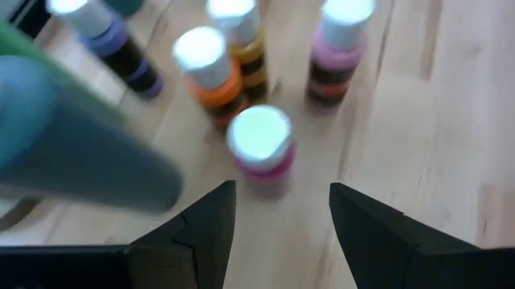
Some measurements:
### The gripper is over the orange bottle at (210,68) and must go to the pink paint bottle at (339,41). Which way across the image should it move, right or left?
Right.

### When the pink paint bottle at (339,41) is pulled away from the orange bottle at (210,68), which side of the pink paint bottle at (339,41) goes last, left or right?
Left.

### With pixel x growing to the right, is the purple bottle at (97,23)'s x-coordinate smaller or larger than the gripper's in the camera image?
Smaller.

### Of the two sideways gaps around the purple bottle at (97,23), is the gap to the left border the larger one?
No.

